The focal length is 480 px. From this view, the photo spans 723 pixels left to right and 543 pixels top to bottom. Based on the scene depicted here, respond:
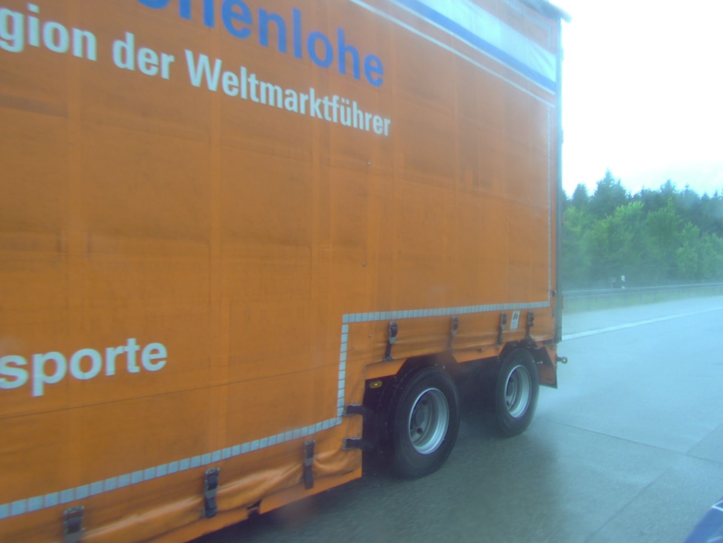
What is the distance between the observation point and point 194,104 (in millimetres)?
2237

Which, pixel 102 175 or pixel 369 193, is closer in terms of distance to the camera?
pixel 102 175

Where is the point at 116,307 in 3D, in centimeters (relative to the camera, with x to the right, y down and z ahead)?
(-105, 15, 202)

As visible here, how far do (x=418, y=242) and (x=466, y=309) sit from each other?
2.23 ft

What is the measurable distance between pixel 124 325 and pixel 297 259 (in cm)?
95

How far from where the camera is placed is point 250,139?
2.45 metres

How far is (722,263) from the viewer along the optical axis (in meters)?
49.0

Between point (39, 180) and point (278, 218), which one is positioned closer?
point (39, 180)

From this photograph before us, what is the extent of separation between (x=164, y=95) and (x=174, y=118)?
10 centimetres

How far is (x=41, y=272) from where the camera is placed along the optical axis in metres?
1.86

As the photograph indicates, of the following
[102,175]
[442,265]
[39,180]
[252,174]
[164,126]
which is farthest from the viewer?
[442,265]

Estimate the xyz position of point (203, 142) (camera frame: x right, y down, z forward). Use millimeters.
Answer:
(-764, -598, 2282)

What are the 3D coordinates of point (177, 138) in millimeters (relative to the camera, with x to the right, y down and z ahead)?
(-858, -596, 2203)

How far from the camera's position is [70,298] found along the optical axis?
1917 millimetres

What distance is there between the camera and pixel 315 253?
107 inches

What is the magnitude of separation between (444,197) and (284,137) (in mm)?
1391

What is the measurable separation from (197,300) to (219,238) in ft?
1.05

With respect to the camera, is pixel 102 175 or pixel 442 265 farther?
pixel 442 265

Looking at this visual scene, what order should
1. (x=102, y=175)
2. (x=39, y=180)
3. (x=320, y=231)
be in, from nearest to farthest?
(x=39, y=180) → (x=102, y=175) → (x=320, y=231)

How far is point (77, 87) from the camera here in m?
1.90

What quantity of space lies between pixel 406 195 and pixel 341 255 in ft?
2.25

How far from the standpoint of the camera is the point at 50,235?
1.88 m

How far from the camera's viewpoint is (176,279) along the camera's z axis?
86.8 inches
